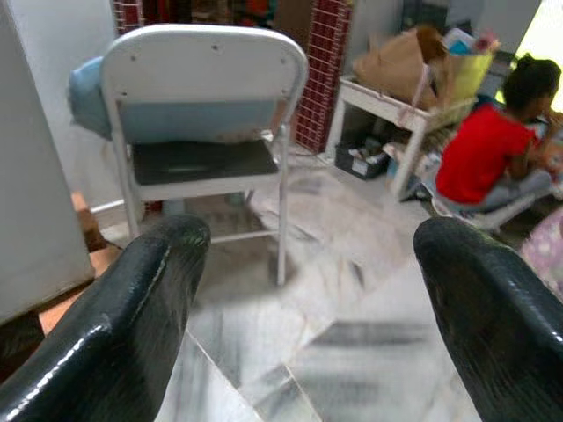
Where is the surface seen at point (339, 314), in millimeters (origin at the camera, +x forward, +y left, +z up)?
(1065, -166, -321)

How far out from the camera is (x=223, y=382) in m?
0.869

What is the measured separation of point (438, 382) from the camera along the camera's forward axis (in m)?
0.922

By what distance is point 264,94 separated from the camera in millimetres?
828

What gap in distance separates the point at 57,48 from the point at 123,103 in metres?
0.331

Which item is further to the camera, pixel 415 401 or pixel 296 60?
pixel 415 401

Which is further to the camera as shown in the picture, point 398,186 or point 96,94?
point 398,186

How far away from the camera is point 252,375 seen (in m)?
0.890

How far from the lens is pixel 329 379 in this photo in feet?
2.963

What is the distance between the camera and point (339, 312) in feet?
3.514

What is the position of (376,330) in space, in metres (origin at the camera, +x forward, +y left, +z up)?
(1.033, -0.271, -0.358)

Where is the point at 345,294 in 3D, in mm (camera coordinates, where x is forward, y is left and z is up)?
(1129, -196, -276)

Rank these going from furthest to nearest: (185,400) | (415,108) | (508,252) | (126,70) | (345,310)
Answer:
1. (415,108)
2. (345,310)
3. (185,400)
4. (126,70)
5. (508,252)

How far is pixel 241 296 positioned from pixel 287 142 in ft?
1.577

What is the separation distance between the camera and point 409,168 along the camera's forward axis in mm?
1564

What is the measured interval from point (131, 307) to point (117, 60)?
2.316 ft

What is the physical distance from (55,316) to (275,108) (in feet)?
2.237

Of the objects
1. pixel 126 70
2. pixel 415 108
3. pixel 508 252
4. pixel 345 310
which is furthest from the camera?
pixel 415 108

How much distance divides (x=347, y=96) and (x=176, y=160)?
3.315ft

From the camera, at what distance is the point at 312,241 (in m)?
1.316

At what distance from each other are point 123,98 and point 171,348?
2.482ft

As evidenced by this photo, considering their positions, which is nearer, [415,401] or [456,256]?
[456,256]

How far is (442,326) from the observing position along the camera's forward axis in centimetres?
9.1
